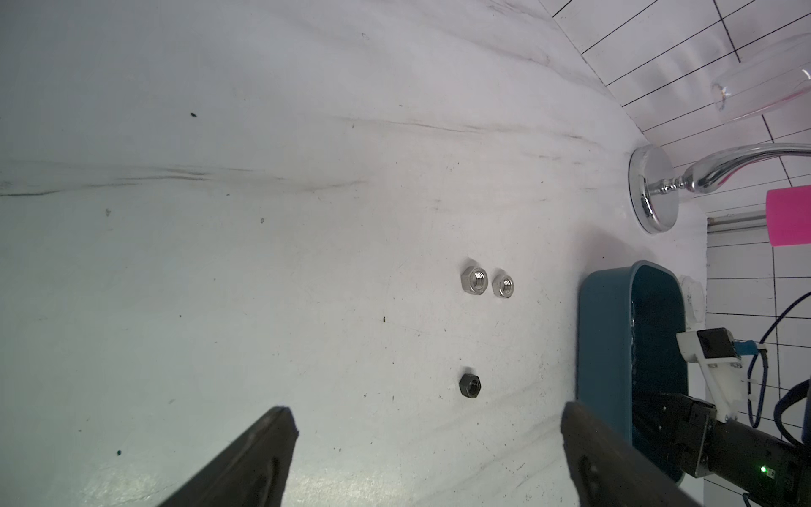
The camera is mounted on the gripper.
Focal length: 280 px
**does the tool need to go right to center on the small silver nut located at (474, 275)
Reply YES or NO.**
YES.

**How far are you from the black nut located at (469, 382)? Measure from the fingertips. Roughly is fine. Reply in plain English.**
From the fingertips, the distance to the black nut located at (469, 382) comes to 18 cm.

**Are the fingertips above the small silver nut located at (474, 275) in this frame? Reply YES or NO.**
NO.

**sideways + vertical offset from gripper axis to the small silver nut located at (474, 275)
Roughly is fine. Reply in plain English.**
Aligning the claw with the small silver nut located at (474, 275) in the end effector's frame takes 6 cm right and 6 cm down.

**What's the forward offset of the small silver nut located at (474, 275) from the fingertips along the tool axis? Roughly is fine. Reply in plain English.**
In the gripper's forward direction, the gap from the tips to the small silver nut located at (474, 275) measures 18 cm.

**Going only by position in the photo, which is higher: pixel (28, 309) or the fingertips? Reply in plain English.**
In the photo, pixel (28, 309) appears higher than the fingertips.

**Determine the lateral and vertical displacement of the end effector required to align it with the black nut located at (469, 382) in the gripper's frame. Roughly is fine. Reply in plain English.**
In the end effector's frame, pointing the fingers straight at the black nut located at (469, 382) calls for a shift of 5 cm right and 13 cm down.

